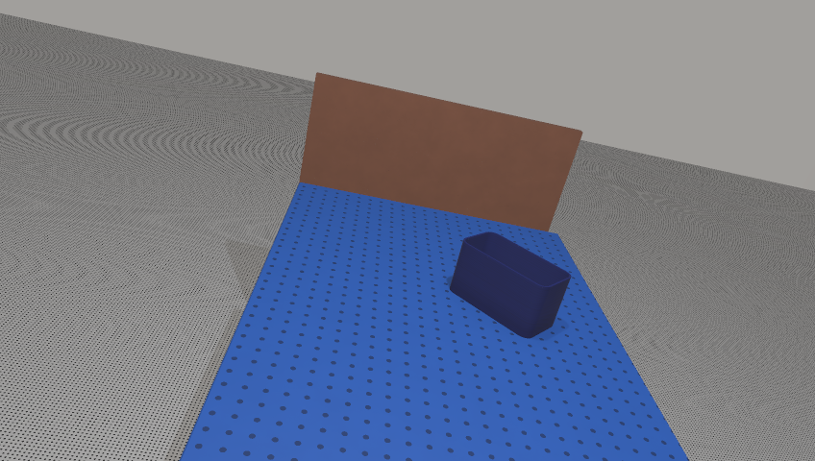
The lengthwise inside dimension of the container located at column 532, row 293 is 17.7 cm.
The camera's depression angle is 24 degrees.
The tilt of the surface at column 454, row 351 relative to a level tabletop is 0 degrees.
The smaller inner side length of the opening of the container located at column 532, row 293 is 9.4 cm.
